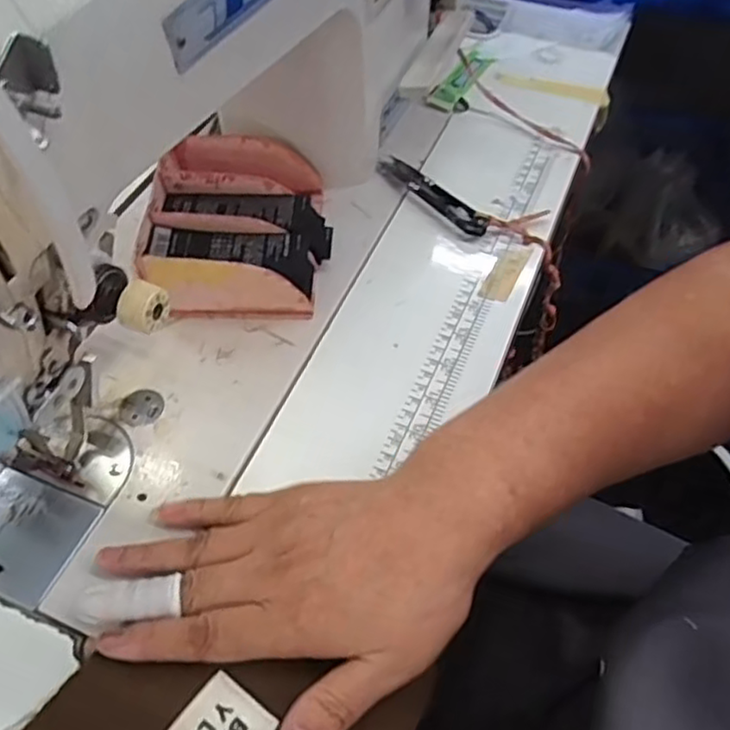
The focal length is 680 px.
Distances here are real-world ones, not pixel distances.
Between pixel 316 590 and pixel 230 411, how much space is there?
0.433 ft

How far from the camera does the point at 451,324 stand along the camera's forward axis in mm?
422

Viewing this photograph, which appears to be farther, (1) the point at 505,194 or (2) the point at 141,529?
(1) the point at 505,194

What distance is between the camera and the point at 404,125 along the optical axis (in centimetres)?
53.4

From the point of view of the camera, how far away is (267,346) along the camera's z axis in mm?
414

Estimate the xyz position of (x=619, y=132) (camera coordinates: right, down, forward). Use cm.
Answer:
(42.9, -39.3, 115.3)

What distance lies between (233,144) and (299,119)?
0.050 meters

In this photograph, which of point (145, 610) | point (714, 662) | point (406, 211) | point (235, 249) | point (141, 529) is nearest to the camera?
point (714, 662)

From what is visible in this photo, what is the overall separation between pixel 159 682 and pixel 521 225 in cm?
35.0

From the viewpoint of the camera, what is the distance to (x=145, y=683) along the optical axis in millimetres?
292

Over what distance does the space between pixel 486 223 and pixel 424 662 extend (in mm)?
291

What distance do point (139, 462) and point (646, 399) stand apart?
26.1 cm

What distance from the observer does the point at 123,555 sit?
12.91 inches

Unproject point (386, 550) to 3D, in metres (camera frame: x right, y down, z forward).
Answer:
(0.009, 0.079, 0.292)

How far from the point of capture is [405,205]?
0.486 meters

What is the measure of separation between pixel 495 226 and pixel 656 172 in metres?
0.717

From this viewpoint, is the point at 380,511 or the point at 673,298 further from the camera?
the point at 673,298

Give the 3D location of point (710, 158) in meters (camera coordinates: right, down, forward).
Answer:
(0.593, -0.355, 1.172)

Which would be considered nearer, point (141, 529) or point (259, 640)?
point (259, 640)

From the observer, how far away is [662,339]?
33.2 cm

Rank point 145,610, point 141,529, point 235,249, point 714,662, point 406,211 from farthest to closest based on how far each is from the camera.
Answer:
point 406,211 > point 235,249 > point 141,529 > point 145,610 > point 714,662

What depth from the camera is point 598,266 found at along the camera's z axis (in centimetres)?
102.4

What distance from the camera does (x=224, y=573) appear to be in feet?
1.008
